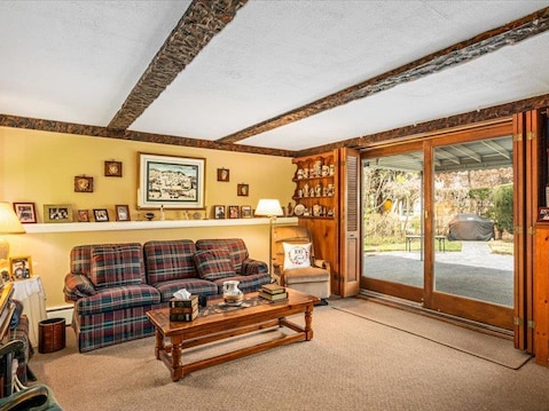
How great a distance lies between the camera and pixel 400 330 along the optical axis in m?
3.70

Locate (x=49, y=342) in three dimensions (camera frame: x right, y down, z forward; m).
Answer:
(-2.04, 1.26, 3.46)

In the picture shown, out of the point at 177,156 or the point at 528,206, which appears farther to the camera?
the point at 177,156

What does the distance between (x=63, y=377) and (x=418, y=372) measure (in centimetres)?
282

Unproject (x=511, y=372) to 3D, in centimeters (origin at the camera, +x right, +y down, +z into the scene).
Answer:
(194, 137, 269)

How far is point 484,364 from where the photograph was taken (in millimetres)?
2829

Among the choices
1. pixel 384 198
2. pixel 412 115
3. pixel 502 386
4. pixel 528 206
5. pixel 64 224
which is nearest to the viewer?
pixel 502 386

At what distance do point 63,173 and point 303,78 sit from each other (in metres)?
3.29

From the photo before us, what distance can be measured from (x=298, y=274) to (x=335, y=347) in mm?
1463

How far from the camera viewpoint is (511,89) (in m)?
2.86

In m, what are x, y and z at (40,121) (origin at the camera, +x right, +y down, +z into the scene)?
(-2.67, -0.97, 4.37)

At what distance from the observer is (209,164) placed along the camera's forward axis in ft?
17.9

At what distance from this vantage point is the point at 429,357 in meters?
3.00

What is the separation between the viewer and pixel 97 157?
4.71 meters

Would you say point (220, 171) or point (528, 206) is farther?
point (220, 171)

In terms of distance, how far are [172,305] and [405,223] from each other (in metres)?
3.38

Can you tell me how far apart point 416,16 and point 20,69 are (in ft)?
9.33

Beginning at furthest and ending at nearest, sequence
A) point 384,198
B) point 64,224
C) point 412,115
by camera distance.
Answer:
point 384,198, point 64,224, point 412,115

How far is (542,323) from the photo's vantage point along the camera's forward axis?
9.29 ft

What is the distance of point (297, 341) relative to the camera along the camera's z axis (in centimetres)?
348

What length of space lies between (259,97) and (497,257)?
124 inches

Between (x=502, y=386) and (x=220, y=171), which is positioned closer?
(x=502, y=386)

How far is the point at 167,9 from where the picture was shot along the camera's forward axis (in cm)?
192
